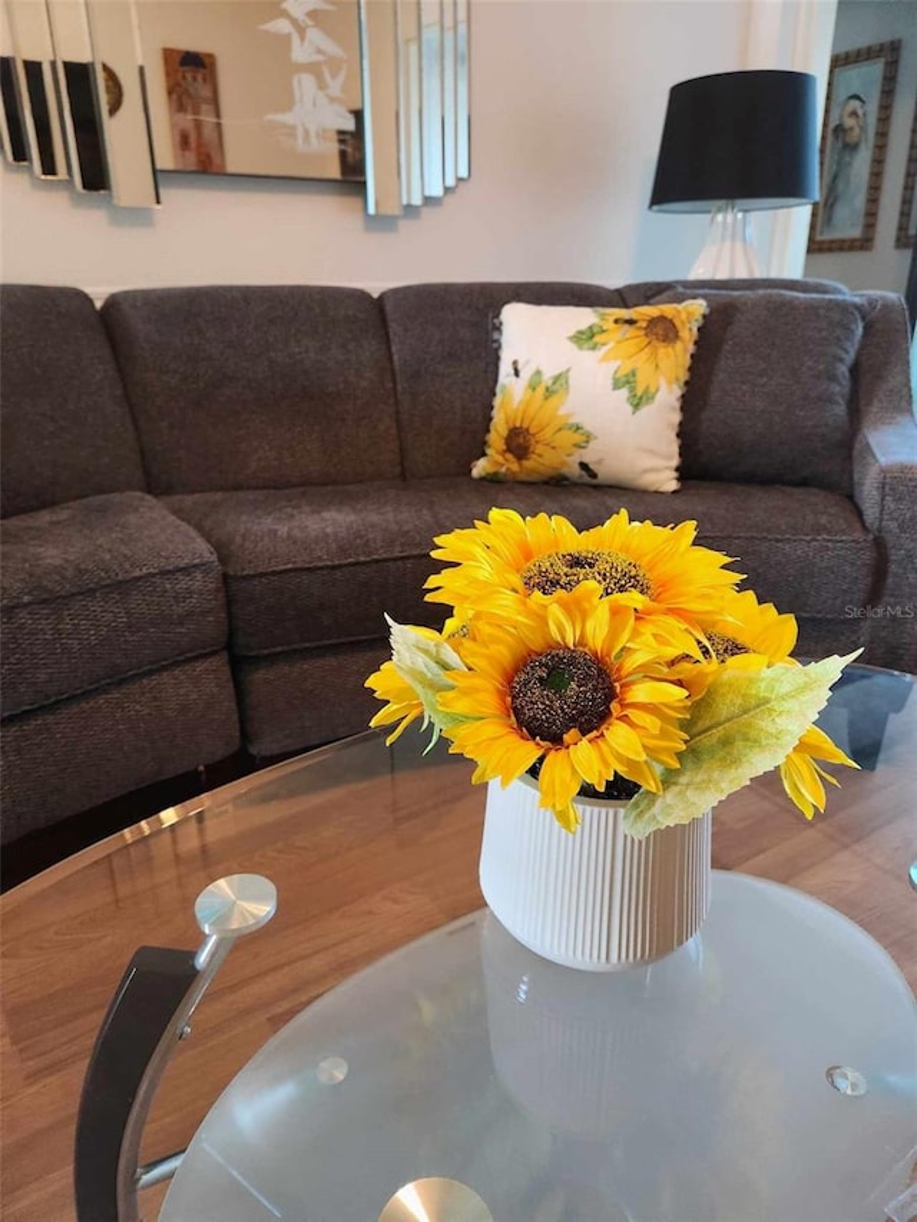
Of the sofa back cushion located at (x=257, y=386) and the sofa seat cushion located at (x=394, y=529), the one sitting further away is the sofa back cushion.
From the camera's viewpoint, the farther of the white throw pillow located at (x=592, y=394) and the table lamp located at (x=737, y=158) is the table lamp.
Comparing the surface at (x=70, y=62) and the surface at (x=159, y=873), the smaller distance from the camera belongs to the surface at (x=159, y=873).
